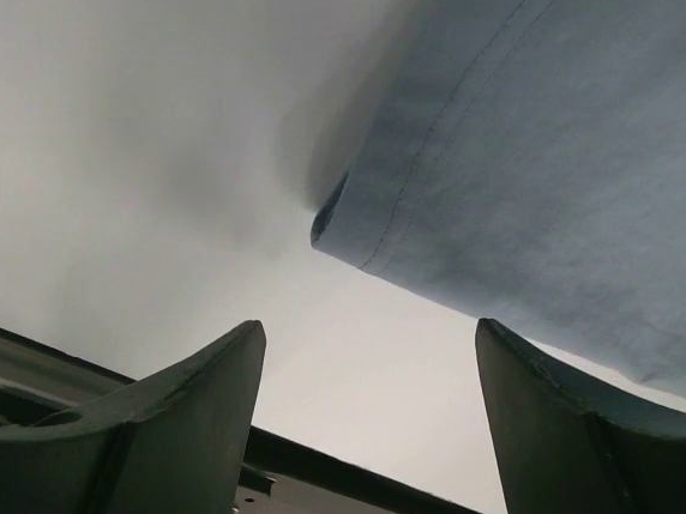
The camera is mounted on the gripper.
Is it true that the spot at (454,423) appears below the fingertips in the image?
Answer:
yes
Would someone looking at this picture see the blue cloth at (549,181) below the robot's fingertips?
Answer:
no
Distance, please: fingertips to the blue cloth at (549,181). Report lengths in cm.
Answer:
about 7.6 centimeters
